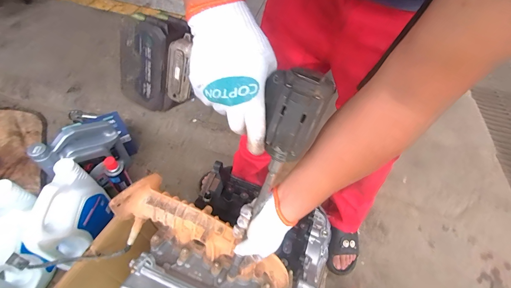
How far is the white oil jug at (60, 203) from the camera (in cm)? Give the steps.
Opposite edges: (71, 158), (22, 254)
Real size: about 30.7 cm
Size in the image = sqrt((71 - 22)^2 + (254 - 158)^2) = 108 px
Focal length: about 260 px
Depth = focal length * real size / size in the image = 260 * 30.7 / 108 = 73.9 cm
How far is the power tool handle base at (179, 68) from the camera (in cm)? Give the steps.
Opposite edges: (184, 33), (184, 102)
Real size: about 8.9 cm
Size in the image = 102 - 33 = 69 px
Depth = focal length * real size / size in the image = 260 * 8.9 / 69 = 33.5 cm
